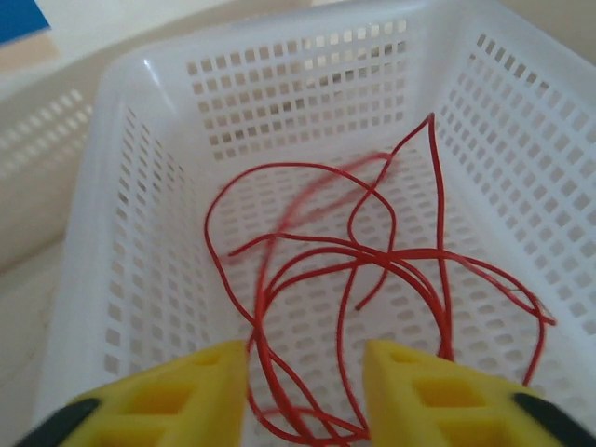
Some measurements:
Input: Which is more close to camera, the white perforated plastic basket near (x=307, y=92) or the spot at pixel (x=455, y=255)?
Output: Of the two, the white perforated plastic basket near (x=307, y=92) and the spot at pixel (x=455, y=255), the one nearest the camera is the spot at pixel (x=455, y=255).
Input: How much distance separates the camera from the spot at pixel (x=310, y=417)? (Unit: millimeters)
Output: Measured from the camera, the spot at pixel (x=310, y=417) is 190 mm away.
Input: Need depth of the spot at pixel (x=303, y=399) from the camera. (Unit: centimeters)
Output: From where the picture was taken, the spot at pixel (x=303, y=399) is about 19.6 cm away.
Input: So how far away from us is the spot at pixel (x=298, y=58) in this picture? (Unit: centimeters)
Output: From where the picture was taken, the spot at pixel (x=298, y=58) is about 26.6 cm away.
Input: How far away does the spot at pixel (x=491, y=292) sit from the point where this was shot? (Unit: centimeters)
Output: The estimated depth of the spot at pixel (x=491, y=292) from the camera is 22.4 cm.
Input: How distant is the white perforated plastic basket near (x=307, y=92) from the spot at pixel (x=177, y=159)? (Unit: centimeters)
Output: Between the spot at pixel (x=177, y=159) and the white perforated plastic basket near (x=307, y=92), the distance is 11.1 cm.
